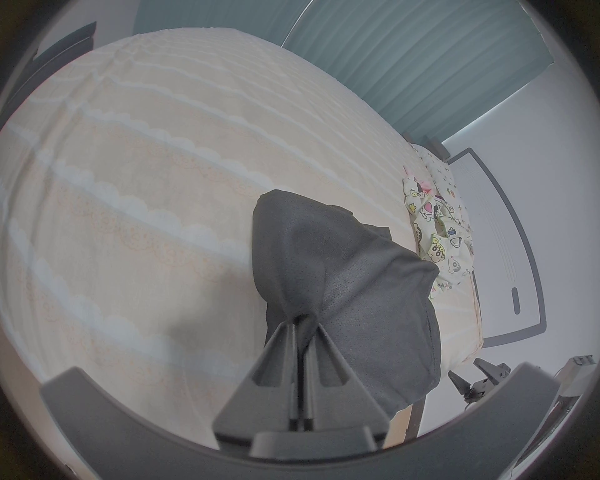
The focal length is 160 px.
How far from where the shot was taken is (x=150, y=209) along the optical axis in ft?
0.295

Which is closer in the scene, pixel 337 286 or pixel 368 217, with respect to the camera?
pixel 337 286

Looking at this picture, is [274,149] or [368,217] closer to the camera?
[274,149]

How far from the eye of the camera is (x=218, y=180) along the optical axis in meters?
0.127

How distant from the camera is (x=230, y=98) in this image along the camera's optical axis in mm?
174

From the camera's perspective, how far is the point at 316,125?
0.853 ft

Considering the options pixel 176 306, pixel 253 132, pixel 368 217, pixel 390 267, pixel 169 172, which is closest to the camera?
pixel 176 306

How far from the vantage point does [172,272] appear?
0.087 meters

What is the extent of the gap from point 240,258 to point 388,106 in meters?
1.738

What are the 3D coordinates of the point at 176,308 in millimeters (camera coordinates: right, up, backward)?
(-75, -42, -80)

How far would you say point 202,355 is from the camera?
3.02 inches

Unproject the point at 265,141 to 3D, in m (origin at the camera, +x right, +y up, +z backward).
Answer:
(-0.039, 0.118, -0.175)

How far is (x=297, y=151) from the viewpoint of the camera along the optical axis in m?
0.198

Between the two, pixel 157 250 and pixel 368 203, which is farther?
pixel 368 203

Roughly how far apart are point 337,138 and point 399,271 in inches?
10.37

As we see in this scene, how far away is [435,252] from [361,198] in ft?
0.608

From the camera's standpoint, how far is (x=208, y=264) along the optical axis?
10.1cm

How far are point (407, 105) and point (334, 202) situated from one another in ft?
5.519

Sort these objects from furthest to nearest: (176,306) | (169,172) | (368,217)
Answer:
(368,217) > (169,172) > (176,306)

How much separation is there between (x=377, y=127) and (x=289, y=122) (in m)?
0.620

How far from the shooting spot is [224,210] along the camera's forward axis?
0.397ft

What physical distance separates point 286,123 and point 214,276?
0.234 m

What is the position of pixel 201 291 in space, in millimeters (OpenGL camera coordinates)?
(-62, -33, -92)
